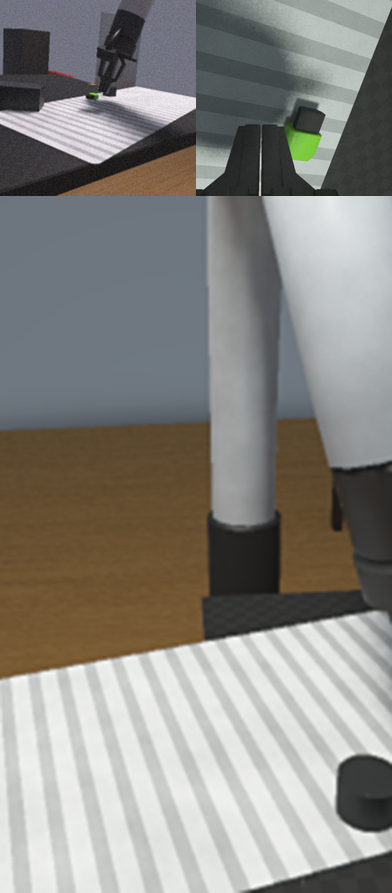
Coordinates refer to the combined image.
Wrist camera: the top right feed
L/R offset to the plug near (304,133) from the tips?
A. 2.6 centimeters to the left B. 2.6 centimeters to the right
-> B.
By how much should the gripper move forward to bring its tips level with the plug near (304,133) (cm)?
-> 1.5 centimeters
